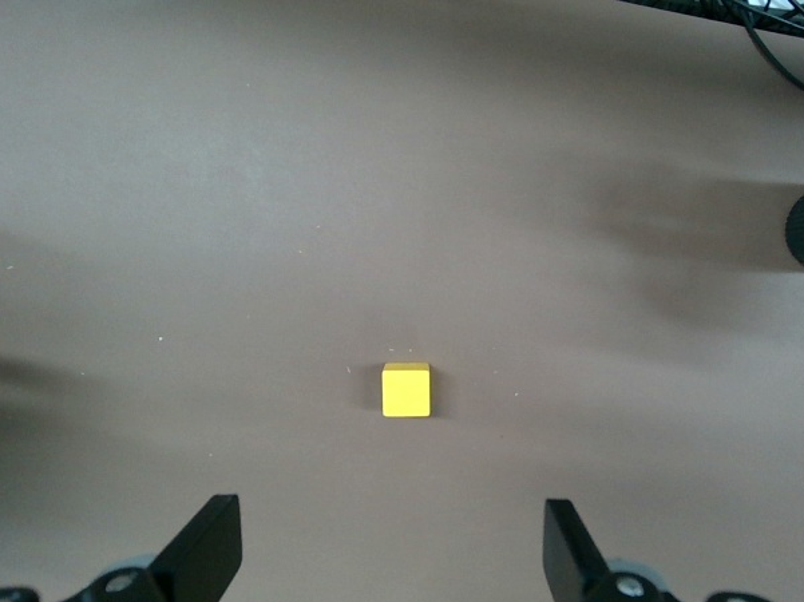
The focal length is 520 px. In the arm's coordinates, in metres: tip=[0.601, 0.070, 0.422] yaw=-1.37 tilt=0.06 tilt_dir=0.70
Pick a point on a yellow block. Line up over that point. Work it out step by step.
Yellow block: pixel (406, 381)
Going straight down, the gripper lands at: (428, 351)
Gap right in the image ≈ -0.023 m
Gap up in the image ≈ -0.026 m
Image right, in the arm's axes = (cos(yaw), sin(yaw)) = (cos(-1.37), sin(-1.37)) = (0.199, -0.980)
Image up, in the arm's axes = (-sin(yaw), cos(yaw)) = (0.980, 0.199)
Move = gap right * image right + gap up * image up = -0.023 * (0.199, -0.980) + (-0.026) * (0.980, 0.199) = (-0.030, 0.017) m
Target = tip + move = (0.601, 0.070) + (-0.030, 0.017) = (0.571, 0.087) m
Length of the move = sqrt((-0.030)^2 + 0.017^2) = 0.034 m
Lined up to begin with (within 0.02 m)? 0.034 >= 0.02, so no
